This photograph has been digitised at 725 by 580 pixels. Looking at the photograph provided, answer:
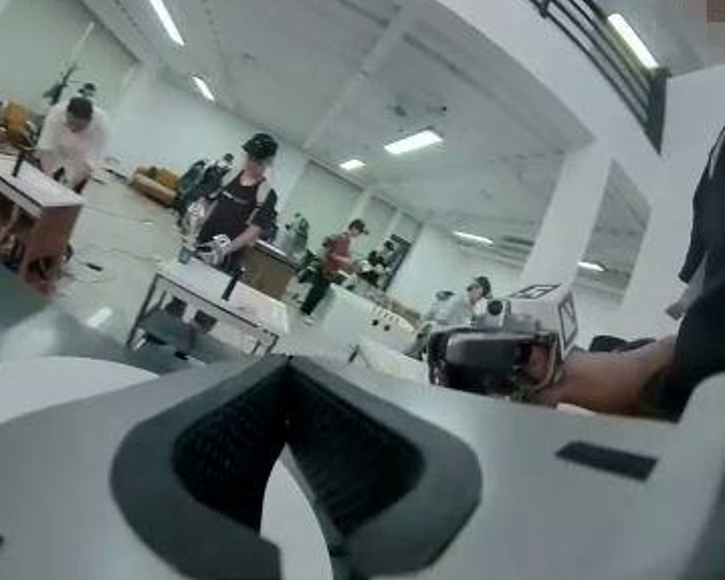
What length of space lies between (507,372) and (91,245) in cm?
346.6

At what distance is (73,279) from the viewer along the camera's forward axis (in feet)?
5.610

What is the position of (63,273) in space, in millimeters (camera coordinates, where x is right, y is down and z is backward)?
(-2257, 6, -1666)

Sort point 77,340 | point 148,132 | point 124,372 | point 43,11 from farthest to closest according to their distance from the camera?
point 148,132, point 43,11, point 77,340, point 124,372

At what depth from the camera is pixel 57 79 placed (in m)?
2.264

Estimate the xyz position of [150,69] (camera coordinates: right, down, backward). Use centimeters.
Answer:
(-327.3, -344.3, -322.5)

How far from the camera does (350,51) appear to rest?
2.305 m

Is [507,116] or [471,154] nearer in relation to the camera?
[507,116]

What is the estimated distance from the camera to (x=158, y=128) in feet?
11.824

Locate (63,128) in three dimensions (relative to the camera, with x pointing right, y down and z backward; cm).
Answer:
(-193.5, -98.4, -119.1)

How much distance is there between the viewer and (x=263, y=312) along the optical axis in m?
1.510

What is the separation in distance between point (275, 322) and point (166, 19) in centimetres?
350.7

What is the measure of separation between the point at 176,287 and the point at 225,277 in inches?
15.23

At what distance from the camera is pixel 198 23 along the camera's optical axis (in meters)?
2.428

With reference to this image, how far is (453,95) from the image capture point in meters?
2.426

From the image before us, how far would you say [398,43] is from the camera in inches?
77.87

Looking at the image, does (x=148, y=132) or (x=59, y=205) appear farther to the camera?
(x=148, y=132)

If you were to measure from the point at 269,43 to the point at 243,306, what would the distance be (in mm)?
3066

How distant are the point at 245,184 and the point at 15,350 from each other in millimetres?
1461

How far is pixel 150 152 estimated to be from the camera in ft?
12.134

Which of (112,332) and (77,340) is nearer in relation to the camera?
(77,340)

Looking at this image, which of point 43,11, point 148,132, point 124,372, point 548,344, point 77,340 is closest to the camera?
point 548,344

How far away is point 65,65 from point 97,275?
364.3 centimetres
